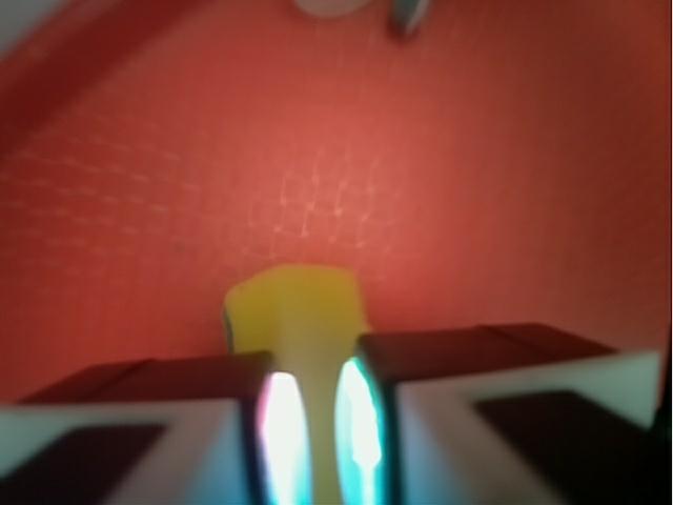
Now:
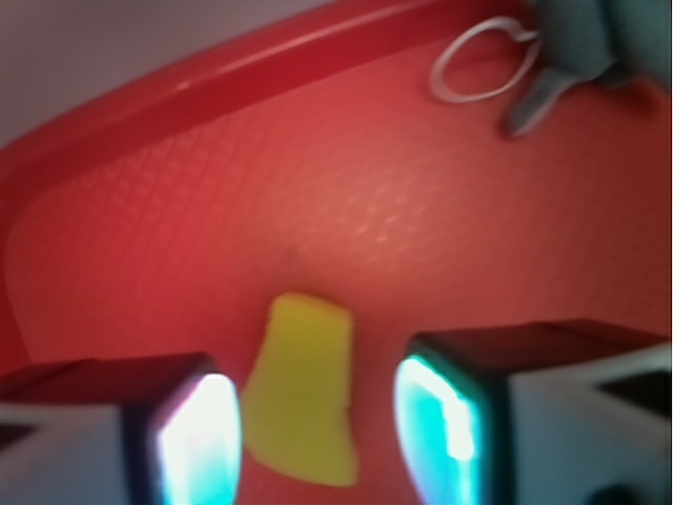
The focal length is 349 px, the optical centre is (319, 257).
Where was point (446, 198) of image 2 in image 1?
[353, 126]
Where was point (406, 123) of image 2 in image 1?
[281, 53]
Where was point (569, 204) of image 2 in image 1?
[498, 96]
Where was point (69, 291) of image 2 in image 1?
out of view
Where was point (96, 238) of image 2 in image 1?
out of view
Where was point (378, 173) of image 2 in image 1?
[264, 119]
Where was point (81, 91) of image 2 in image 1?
out of view
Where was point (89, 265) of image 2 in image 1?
out of view
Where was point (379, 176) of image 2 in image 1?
[266, 122]
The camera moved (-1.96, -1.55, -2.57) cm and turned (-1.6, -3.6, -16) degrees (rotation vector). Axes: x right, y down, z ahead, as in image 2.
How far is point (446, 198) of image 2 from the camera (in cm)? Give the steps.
Same point in image 1: (353, 126)
Lens distortion: small
With the camera's turn undone = (353, 126) rotated by (1.6, 3.6, 16) degrees = (413, 131)
Shift in y = 131 − 198 = -67 px
Pixels from centre = 131 − 257 = -126 px
Depth = (focal length × move down − pixels from centre × move ahead) / shift = (349 × (-1.55) − (-126) × (-2.57)) / (-67) = (-540.95 − 323.82) / (-67) = -864.77 / (-67) = 12.9 cm
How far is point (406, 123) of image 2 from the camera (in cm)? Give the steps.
Same point in image 1: (281, 53)
Lens distortion: small
With the camera's turn undone = (281, 53) rotated by (1.6, 3.6, 16) degrees = (362, 40)
Shift in y = 40 − 123 = -83 px
Pixels from centre = 40 − 257 = -217 px
Depth = (focal length × move down − pixels from centre × move ahead) / shift = (349 × (-1.55) − (-217) × (-2.57)) / (-83) = (-540.95 − 557.69) / (-83) = -1098.64 / (-83) = 13.2 cm
